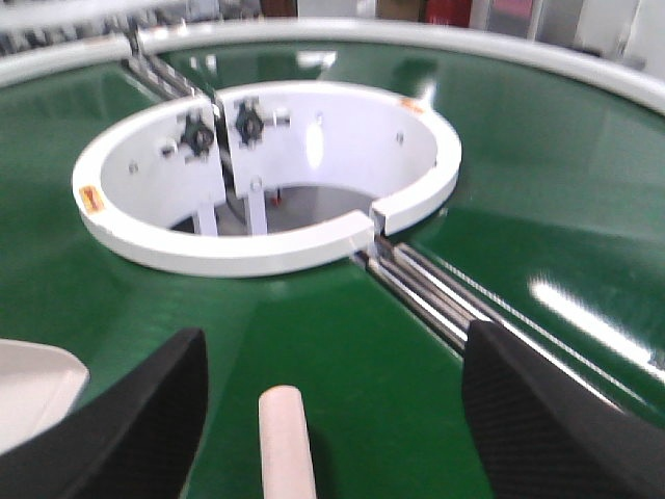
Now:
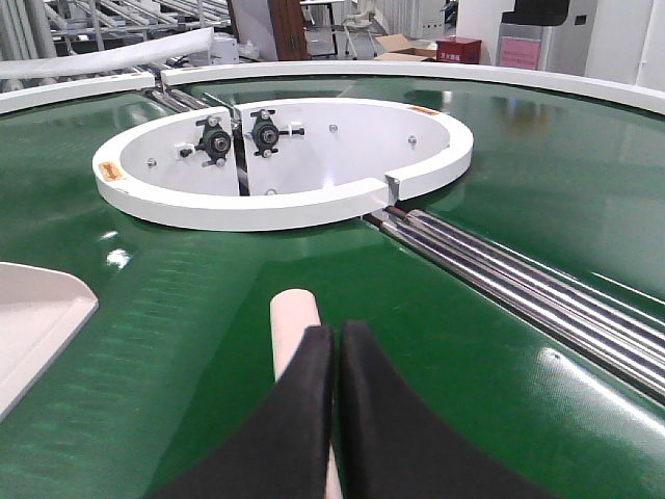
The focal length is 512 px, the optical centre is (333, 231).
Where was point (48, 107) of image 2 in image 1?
[23, 85]
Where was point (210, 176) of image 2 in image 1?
[193, 172]
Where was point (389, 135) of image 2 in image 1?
[376, 129]
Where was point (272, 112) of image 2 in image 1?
[256, 101]
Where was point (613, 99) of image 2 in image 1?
[606, 84]
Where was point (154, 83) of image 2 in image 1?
[131, 53]
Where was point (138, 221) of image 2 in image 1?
[123, 260]
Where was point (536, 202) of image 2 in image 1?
[521, 233]
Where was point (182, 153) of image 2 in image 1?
[164, 151]
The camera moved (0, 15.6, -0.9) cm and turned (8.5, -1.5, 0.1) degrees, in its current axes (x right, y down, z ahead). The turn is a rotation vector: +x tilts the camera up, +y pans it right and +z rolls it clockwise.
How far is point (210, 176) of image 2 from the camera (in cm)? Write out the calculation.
Match in image 1: (193, 172)
Lens distortion: small
With the camera's turn undone = (193, 172) rotated by (-8.5, 1.5, -0.1) degrees = (208, 249)
Parallax in y = 249 - 176 = 73 px
Pixels from centre = 249 - 231 = 18 px
Depth = (focal length * move down - pixels from centre * move ahead) / parallax = (512 * 15.6 - 18 * (-0.9)) / 73 = (7987.2 - (-16.2)) / 73 = 8003.4 / 73 = 109.6 cm
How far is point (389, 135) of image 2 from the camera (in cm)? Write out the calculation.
Match in image 1: (376, 129)
Lens distortion: small
With the camera's turn undone = (376, 129) rotated by (-8.5, 1.5, -0.1) degrees = (389, 206)
Parallax in y = 206 - 135 = 71 px
Pixels from centre = 206 - 231 = -25 px
Depth = (focal length * move down - pixels from centre * move ahead) / parallax = (512 * 15.6 - (-25) * (-0.9)) / 71 = (7987.2 - 22.5) / 71 = 7964.7 / 71 = 112.2 cm
